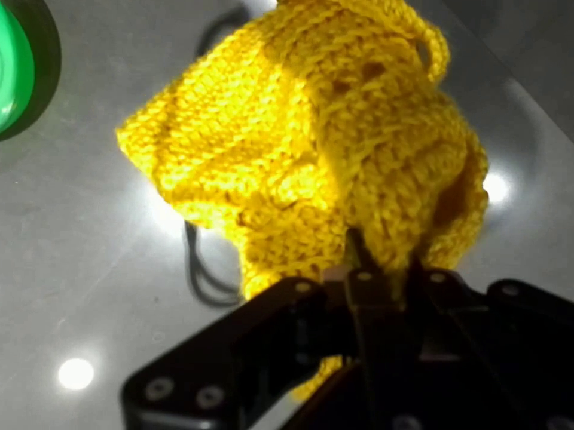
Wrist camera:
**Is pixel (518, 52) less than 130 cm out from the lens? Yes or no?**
Yes

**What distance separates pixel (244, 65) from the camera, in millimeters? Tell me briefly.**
The camera sees pixel (244, 65) at a depth of 199 mm.

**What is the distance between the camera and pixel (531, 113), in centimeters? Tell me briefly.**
Looking through the camera, pixel (531, 113) is about 31.7 cm away.

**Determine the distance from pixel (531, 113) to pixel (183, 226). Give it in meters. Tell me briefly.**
Straight-line distance, pixel (531, 113) to pixel (183, 226): 0.266 m.

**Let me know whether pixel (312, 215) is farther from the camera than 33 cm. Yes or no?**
No

